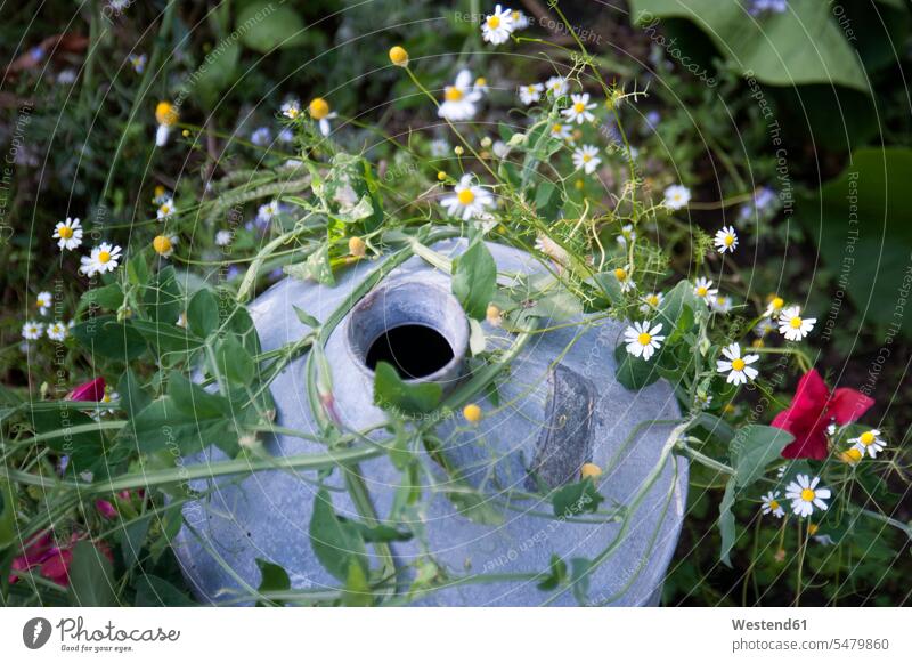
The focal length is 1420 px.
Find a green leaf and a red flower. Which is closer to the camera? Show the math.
Green leaf: pixel (334, 539), depth ≈ 58.3 cm
Red flower: pixel (817, 414), depth ≈ 69.0 cm
Comparison: 58.3 < 69.0
Answer: green leaf
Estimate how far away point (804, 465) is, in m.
0.691
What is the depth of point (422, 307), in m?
0.617
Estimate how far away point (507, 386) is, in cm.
64.1
